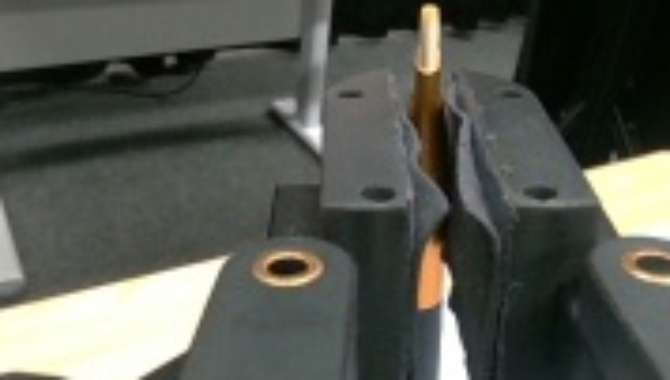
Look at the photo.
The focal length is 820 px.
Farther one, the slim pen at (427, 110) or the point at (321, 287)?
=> That would be the slim pen at (427, 110).
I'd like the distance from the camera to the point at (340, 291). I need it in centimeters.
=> 7.3 cm or so.
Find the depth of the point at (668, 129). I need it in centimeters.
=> 146.3 cm or so.
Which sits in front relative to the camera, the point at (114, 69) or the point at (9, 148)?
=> The point at (9, 148) is closer to the camera.
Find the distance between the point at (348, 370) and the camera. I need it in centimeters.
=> Looks like 6.5 cm.
